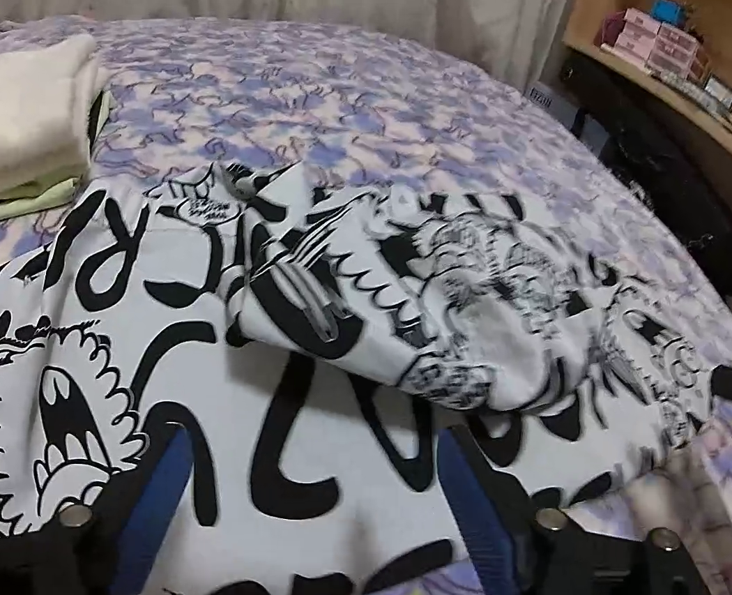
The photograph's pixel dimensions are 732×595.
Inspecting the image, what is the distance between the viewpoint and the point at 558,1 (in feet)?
3.68

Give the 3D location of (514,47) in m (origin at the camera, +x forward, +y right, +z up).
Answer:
(1.250, 0.541, 0.864)

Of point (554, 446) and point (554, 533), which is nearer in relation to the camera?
point (554, 533)

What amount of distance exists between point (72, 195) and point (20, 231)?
65mm

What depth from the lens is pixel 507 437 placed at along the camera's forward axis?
239 millimetres

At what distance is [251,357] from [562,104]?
1477 mm

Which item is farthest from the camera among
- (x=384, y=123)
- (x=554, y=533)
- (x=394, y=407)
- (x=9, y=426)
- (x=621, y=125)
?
(x=621, y=125)

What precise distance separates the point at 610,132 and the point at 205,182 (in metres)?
1.25

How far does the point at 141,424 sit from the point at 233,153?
1.146 feet

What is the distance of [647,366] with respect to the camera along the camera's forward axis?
324mm

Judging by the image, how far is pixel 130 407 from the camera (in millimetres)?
193

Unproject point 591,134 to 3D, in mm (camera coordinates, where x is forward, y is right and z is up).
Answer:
(1196, 752, 534)

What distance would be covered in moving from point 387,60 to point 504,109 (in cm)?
29.6

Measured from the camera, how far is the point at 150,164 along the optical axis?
400 mm

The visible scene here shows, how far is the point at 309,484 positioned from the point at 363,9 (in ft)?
4.64

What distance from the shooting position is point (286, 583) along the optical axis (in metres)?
0.16

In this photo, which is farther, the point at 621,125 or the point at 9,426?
the point at 621,125

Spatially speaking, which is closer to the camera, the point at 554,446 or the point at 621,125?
the point at 554,446

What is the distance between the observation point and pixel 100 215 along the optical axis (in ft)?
0.88

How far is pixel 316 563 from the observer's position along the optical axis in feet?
0.56

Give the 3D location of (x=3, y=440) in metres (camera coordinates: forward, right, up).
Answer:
(0.143, -0.172, -0.068)

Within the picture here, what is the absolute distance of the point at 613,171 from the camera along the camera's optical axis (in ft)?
3.72

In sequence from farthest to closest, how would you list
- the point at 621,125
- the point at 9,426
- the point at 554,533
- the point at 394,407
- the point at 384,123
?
1. the point at 621,125
2. the point at 384,123
3. the point at 394,407
4. the point at 9,426
5. the point at 554,533
